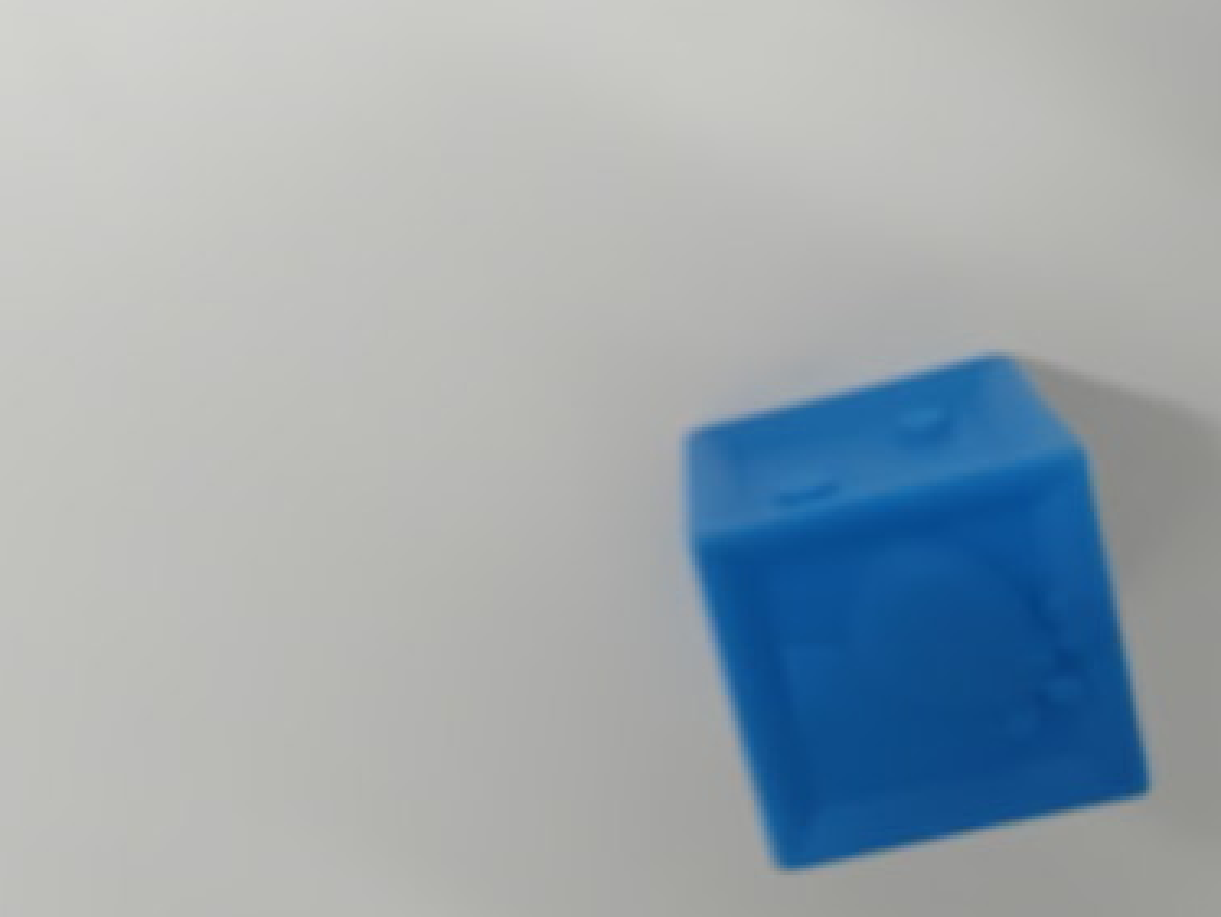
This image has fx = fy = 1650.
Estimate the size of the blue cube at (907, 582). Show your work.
Real size ≈ 6.9 cm
Endpoints: (866, 391), (962, 831)
Size in the image = √((962 − 866)² + (831 − 391)²) = 450 px
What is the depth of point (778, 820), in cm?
23.5
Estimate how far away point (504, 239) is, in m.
0.260
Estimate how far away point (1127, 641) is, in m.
0.279
